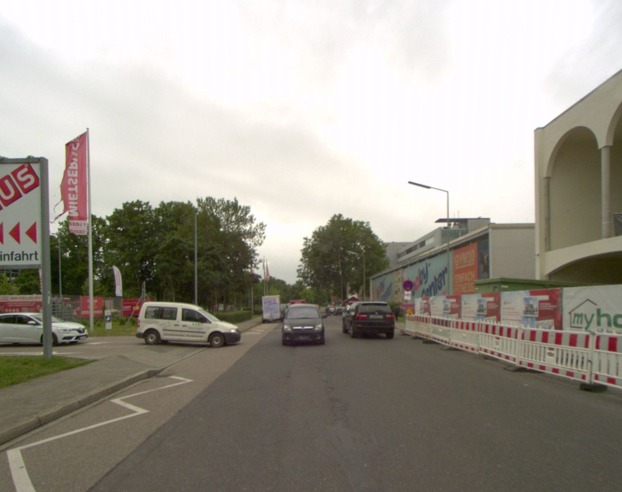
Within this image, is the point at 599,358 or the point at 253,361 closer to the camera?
the point at 599,358

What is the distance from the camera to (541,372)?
8.23 metres

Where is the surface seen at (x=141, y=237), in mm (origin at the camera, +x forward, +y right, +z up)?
(68262, -30251, 1282)

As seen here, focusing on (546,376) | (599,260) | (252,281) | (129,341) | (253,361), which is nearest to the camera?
(546,376)

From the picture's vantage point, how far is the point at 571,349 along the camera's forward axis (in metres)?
7.49

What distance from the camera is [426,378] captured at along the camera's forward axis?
8413 mm

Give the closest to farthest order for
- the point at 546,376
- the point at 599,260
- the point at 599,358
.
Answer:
the point at 599,358 < the point at 546,376 < the point at 599,260

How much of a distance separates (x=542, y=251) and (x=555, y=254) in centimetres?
89

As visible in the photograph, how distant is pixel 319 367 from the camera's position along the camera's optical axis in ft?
32.7

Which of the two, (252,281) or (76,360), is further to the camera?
(252,281)

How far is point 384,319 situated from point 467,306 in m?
3.73

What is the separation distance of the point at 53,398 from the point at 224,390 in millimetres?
3257

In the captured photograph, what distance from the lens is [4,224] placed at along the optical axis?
397 inches

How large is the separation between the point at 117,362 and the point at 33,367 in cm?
239

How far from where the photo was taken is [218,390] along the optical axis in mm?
7579

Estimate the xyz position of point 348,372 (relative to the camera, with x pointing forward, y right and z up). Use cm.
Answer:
(913, 90, -312)

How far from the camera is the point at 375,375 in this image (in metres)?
8.69

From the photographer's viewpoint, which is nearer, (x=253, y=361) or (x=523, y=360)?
(x=523, y=360)

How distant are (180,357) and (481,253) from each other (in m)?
25.8

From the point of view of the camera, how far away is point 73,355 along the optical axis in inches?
520

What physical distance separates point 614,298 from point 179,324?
14.0 m

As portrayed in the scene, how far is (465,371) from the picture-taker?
9606 millimetres

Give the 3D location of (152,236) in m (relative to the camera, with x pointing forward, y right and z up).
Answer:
(69.56, -28.82, 1.51)
